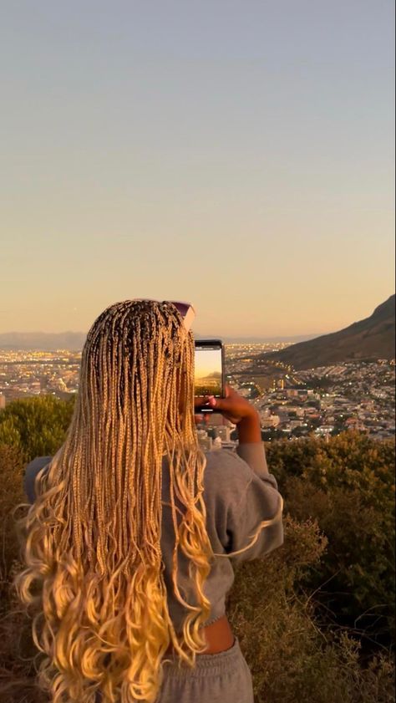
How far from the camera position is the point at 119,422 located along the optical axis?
6.49 feet

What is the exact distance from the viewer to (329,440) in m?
8.68

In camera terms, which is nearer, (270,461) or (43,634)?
(43,634)

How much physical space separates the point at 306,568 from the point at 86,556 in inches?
191

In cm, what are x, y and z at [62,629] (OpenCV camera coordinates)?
(-36, 74, 209)

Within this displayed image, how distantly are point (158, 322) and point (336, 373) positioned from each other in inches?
258

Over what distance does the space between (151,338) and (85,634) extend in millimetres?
805

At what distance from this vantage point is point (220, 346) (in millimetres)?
2340

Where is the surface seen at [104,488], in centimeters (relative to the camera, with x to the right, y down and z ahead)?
(-24, 35, 201)

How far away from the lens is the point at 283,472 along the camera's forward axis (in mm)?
8328

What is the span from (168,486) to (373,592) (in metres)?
5.24

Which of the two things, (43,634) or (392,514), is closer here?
(43,634)

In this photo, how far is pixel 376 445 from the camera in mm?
9250

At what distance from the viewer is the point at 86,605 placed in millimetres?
2023

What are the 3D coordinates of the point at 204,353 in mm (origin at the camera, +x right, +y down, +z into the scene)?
(18, 5, 2303)

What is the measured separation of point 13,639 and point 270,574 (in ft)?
5.04

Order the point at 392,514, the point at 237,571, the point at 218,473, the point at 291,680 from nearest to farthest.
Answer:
the point at 218,473 → the point at 291,680 → the point at 237,571 → the point at 392,514

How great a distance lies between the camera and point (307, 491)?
288 inches

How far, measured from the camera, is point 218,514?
6.41 ft

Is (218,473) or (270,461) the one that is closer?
(218,473)

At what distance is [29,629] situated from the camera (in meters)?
4.23

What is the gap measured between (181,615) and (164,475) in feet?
1.24

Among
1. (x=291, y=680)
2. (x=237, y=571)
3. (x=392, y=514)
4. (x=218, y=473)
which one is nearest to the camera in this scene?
(x=218, y=473)
